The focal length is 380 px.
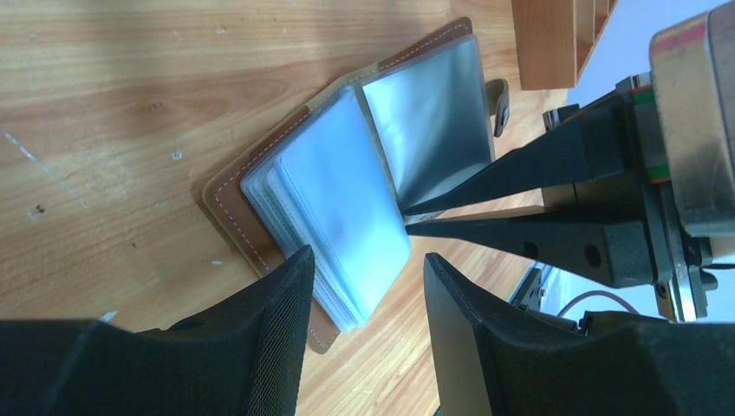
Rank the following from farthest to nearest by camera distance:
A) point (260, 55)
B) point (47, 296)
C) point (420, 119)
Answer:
1. point (420, 119)
2. point (260, 55)
3. point (47, 296)

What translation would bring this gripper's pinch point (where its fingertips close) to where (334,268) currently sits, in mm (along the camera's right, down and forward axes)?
(-16, 6, 12)

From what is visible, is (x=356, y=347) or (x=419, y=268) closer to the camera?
(x=356, y=347)

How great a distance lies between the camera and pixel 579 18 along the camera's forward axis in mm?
373

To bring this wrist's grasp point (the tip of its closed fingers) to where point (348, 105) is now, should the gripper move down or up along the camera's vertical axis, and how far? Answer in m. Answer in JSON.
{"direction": "up", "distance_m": 0.064}

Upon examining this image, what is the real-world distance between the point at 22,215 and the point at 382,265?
0.135 m

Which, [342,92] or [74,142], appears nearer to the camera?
[74,142]

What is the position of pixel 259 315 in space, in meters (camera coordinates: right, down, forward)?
(-0.025, 0.023, 0.081)

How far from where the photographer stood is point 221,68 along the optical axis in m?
0.128

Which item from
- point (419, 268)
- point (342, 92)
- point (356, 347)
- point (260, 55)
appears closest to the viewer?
point (260, 55)

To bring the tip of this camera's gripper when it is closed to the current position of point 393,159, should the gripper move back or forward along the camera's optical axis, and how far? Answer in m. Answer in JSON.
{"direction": "forward", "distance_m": 0.041}

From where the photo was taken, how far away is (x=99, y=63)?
100 millimetres

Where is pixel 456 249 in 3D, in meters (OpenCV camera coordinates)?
(0.065, 0.029, 0.295)

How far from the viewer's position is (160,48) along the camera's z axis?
112mm

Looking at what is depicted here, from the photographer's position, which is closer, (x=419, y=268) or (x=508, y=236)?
(x=508, y=236)

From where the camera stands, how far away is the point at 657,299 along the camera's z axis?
0.127 m

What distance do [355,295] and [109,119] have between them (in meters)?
0.116

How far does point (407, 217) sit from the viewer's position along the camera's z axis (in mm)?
210

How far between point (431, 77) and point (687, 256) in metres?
0.124

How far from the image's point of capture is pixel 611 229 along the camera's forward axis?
4.58 inches

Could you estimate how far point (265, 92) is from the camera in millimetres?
143

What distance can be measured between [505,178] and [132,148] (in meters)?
0.136

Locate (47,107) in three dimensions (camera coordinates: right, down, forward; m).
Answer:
(-0.082, -0.026, 0.093)

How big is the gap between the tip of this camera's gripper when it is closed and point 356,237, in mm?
23

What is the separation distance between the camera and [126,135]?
0.354 ft

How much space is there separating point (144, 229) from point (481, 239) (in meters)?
0.135

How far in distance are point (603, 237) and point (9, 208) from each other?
16.4 centimetres
